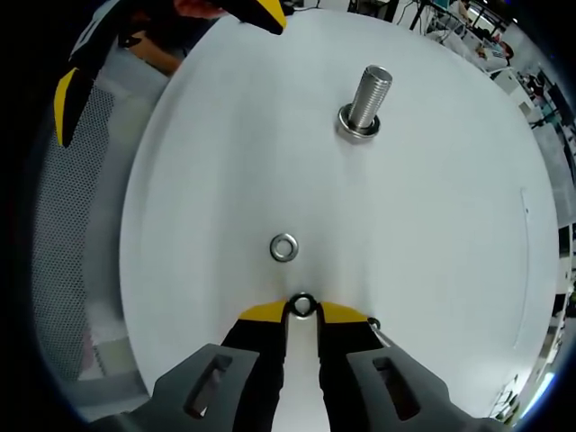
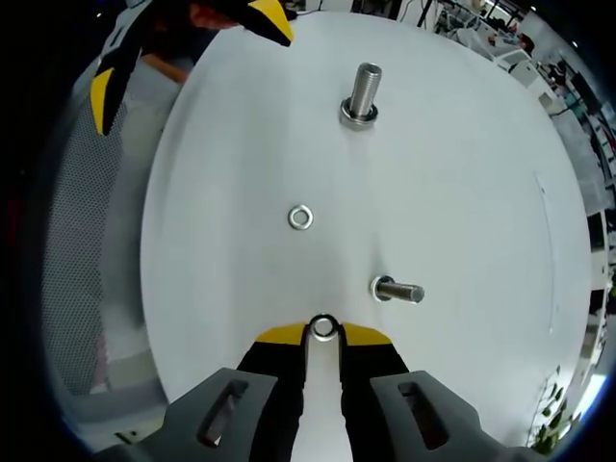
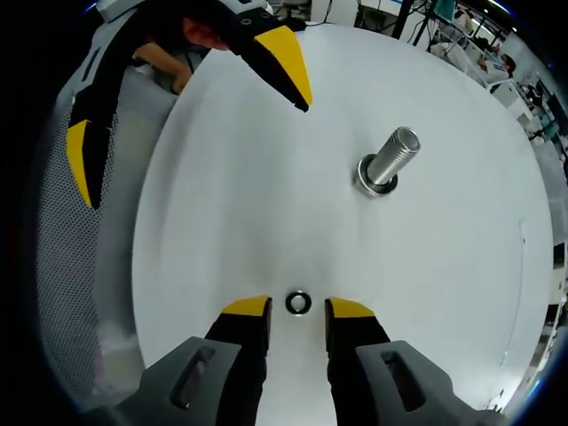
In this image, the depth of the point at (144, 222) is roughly 14.7 centimetres.
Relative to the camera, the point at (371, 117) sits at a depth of 16.9 centimetres.
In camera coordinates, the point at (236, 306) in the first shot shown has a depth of 12.2 centimetres.
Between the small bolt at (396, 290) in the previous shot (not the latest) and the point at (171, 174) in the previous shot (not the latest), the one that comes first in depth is the small bolt at (396, 290) in the previous shot (not the latest).
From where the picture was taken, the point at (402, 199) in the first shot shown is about 13.7 centimetres away.
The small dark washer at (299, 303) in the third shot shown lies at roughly 13.0 centimetres from the camera.
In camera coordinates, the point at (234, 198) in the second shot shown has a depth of 16.0 centimetres.
